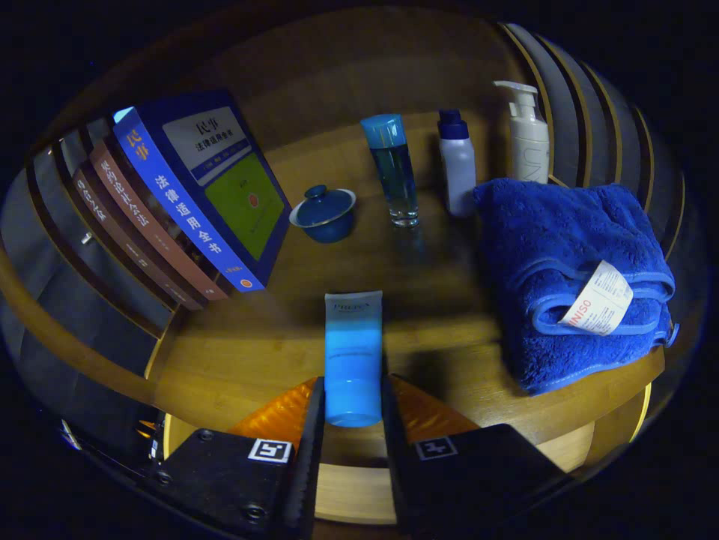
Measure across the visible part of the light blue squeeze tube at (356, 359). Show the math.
Actual span ≈ 3.5 cm
Edge pixels: (324, 359), (381, 359)
Span in pixels = 381 - 324 = 57 px
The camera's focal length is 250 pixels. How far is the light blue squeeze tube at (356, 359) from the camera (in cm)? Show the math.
Distance = focal length × actual span / span in pixels = 250 × 3.5 / 57 = 15.4 cm
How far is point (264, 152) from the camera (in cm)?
27.2
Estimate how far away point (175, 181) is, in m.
0.145
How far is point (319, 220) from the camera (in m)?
0.234
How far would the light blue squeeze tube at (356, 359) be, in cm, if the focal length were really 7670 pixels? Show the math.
Distance = focal length × actual span / span in pixels = 7670 × 3.5 / 57 = 471.0 cm
